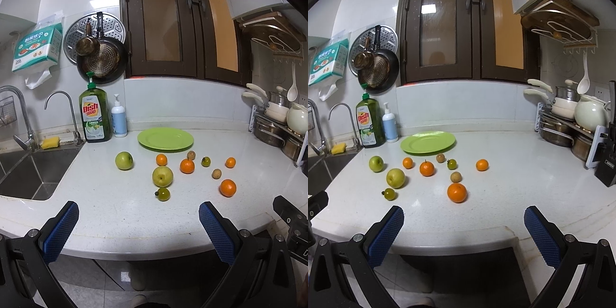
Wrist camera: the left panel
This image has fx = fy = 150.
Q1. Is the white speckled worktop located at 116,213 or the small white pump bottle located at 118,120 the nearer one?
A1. white speckled worktop

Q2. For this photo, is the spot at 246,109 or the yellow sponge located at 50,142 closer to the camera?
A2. yellow sponge located at 50,142

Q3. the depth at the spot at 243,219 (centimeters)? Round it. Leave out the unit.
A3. 25

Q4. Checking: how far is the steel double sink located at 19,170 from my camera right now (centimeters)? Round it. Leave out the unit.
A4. 45

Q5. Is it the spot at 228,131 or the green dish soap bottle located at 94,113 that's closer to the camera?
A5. green dish soap bottle located at 94,113

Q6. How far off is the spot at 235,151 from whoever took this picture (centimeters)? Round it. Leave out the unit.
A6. 52

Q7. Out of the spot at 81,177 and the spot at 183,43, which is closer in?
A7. spot at 81,177

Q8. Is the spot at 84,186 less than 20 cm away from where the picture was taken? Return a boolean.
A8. False

